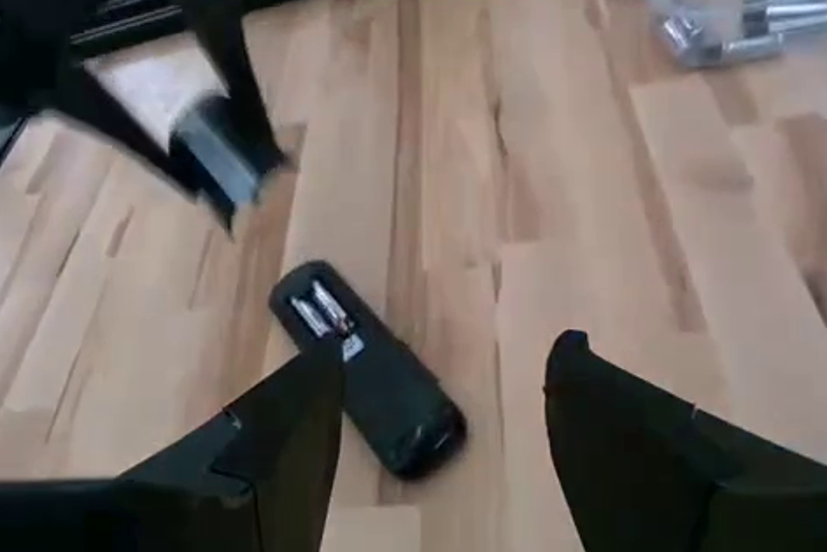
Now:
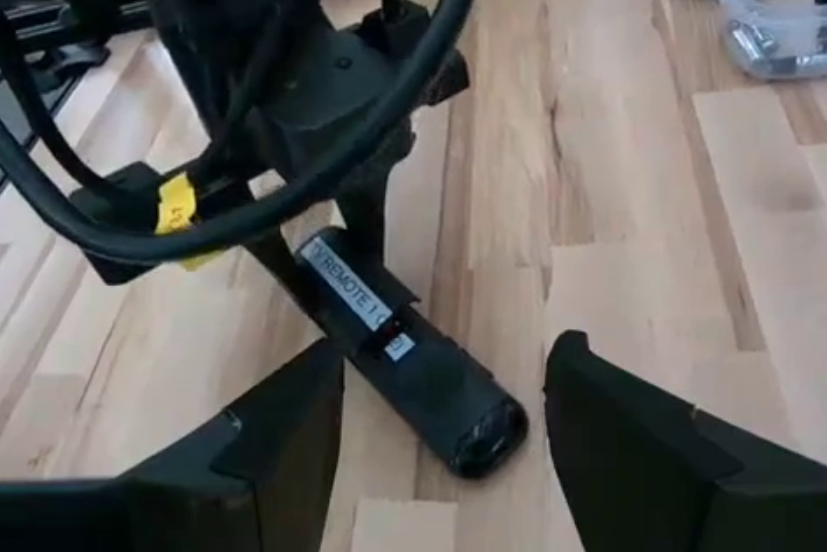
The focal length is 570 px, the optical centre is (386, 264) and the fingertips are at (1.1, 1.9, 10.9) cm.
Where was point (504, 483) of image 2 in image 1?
[445, 484]
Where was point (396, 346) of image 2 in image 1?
[347, 347]
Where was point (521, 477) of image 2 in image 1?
[461, 479]
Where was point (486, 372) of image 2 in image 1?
[432, 374]
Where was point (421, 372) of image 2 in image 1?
[371, 376]
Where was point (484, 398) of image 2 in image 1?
[428, 400]
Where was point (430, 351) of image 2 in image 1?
[381, 356]
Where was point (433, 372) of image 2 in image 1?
[383, 376]
